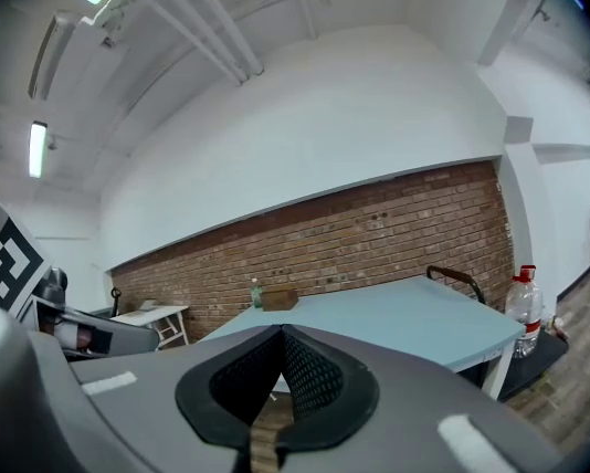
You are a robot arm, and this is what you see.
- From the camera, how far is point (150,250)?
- 58.3 inches.
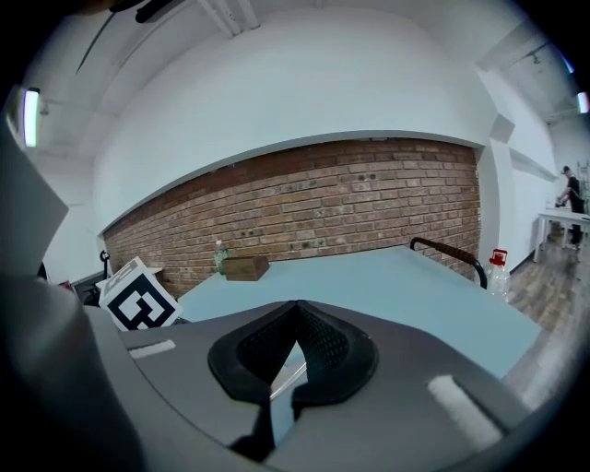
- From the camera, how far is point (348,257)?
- 29.0 inches.
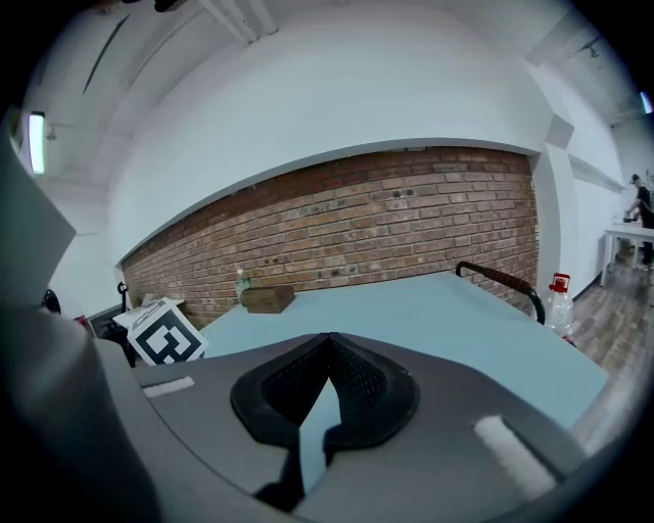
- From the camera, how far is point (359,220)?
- 29.4 inches.
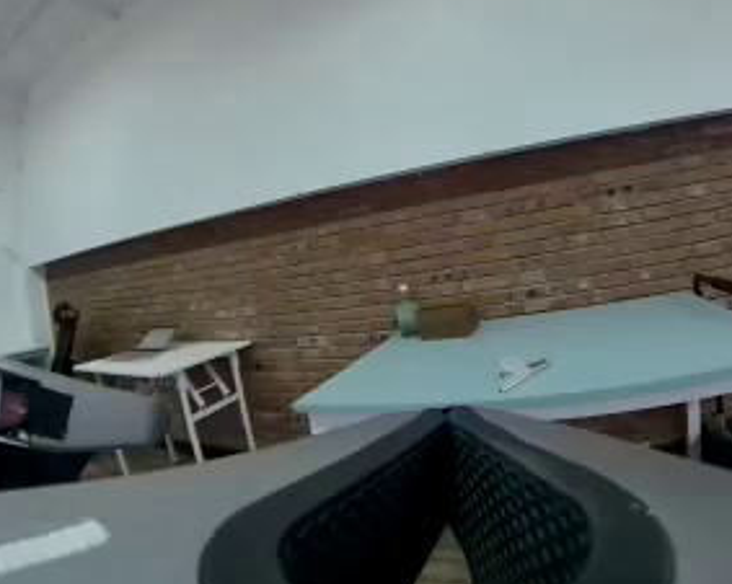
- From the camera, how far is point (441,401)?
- 33.3 inches.
